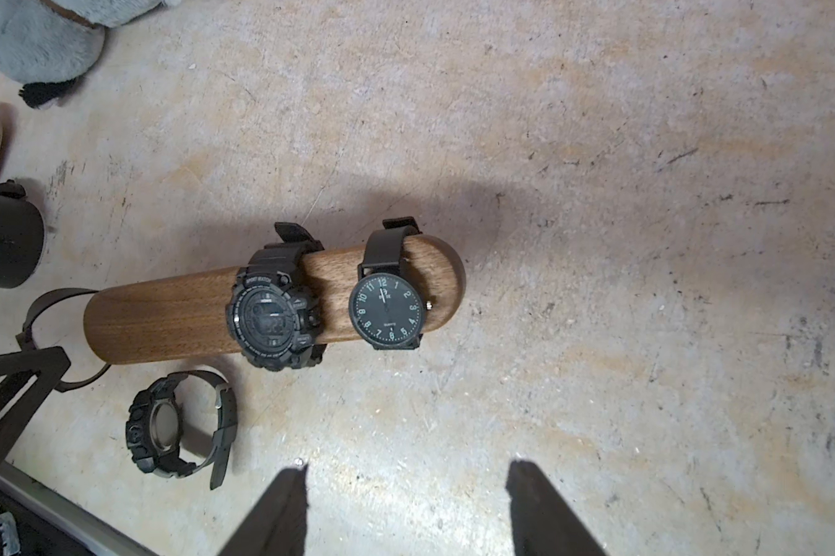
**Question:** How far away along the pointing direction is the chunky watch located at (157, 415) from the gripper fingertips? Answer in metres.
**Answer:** 0.168 m

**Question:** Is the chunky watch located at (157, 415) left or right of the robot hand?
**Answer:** left

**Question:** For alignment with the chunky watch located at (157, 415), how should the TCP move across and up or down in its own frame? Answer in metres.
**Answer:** left by 0.186 m / down by 0.147 m

